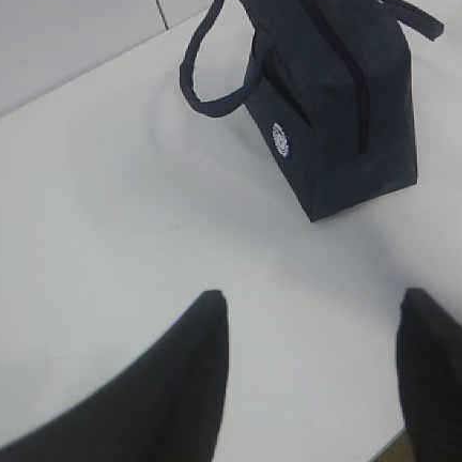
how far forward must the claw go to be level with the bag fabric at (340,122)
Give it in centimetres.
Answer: 33.1 cm
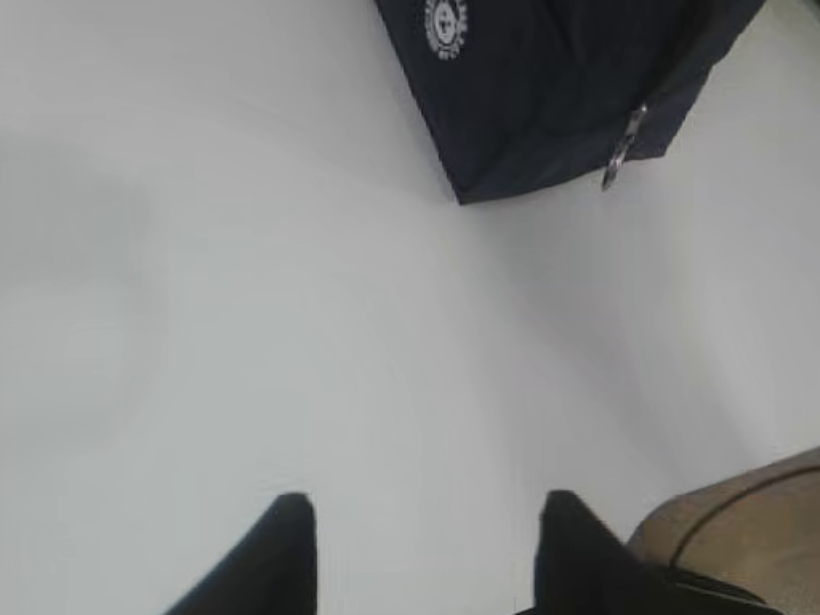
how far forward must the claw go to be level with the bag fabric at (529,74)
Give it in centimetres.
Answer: 24.2 cm
